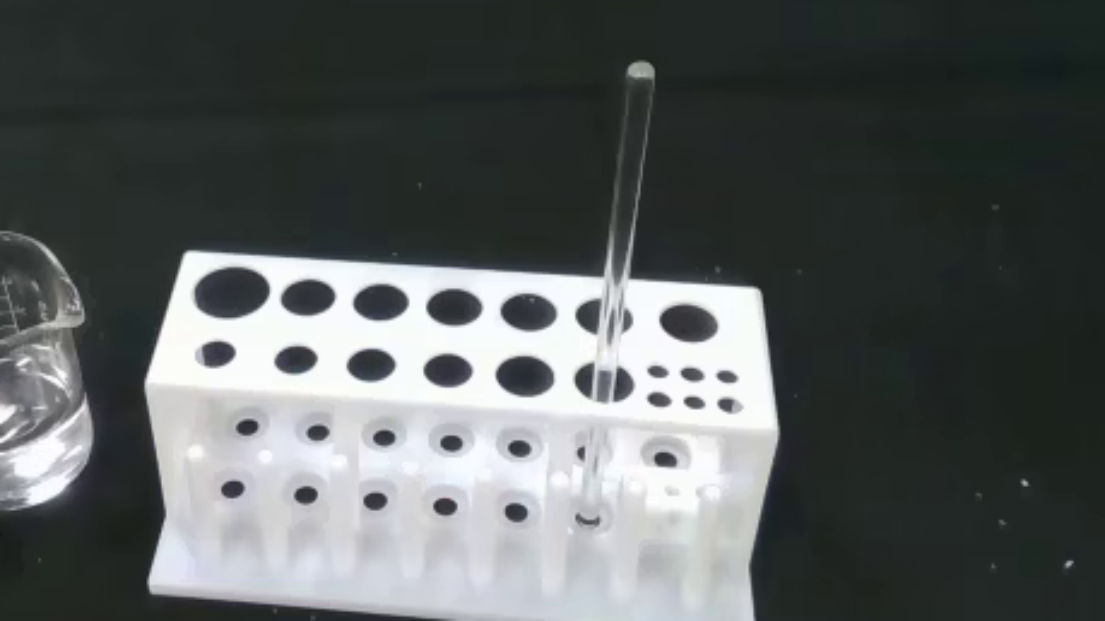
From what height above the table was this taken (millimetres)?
499 mm
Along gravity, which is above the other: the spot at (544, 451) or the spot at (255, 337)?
the spot at (255, 337)
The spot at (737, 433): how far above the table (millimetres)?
86 mm
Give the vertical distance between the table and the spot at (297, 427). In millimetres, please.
65 mm
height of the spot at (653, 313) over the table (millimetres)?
88 mm
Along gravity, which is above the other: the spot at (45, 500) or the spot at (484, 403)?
the spot at (484, 403)
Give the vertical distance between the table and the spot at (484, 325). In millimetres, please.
88 mm
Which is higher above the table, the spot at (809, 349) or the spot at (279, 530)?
the spot at (279, 530)
